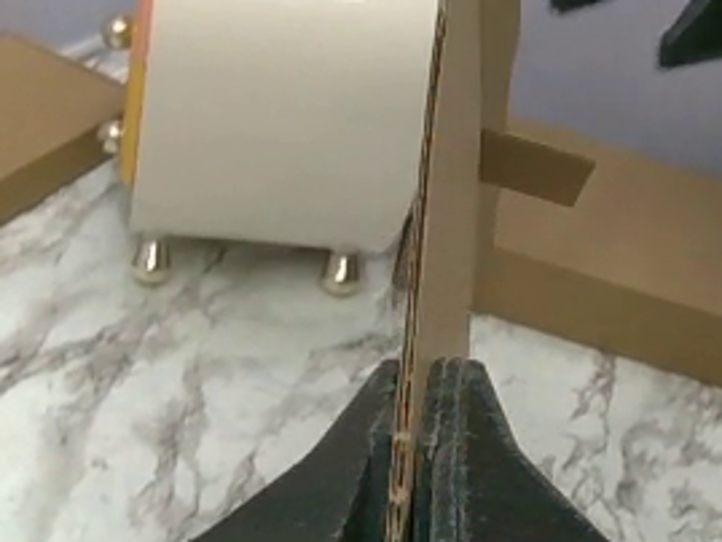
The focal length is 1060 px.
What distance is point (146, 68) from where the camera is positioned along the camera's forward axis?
1.879ft

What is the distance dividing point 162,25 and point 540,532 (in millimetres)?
517

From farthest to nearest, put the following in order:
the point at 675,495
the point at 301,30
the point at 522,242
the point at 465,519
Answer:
the point at 522,242, the point at 675,495, the point at 301,30, the point at 465,519

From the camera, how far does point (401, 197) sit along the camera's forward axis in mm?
647

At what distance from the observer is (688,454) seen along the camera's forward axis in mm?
665

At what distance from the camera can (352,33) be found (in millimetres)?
585

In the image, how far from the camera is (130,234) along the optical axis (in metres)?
0.740

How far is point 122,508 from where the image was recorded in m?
0.565

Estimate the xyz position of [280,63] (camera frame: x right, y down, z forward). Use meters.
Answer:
(-0.043, -0.114, 0.584)

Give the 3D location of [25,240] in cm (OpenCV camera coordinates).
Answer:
(-21.8, -2.1, 71.8)

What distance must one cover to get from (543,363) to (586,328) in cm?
4.2

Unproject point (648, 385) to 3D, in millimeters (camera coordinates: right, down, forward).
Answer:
(199, 79, 711)

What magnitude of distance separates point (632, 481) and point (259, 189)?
0.289m

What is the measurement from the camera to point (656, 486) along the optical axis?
25.16 inches

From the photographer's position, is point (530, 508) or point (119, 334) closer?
point (530, 508)

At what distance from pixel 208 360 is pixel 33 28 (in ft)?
1.250

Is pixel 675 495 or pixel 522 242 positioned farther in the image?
pixel 522 242

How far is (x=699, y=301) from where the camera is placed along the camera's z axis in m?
0.692

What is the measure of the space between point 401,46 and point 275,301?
0.676 ft

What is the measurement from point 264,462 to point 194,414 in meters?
0.052

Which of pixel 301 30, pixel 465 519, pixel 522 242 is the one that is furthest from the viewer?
pixel 522 242

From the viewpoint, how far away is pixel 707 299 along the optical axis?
2.287 feet

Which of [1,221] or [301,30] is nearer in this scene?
[301,30]
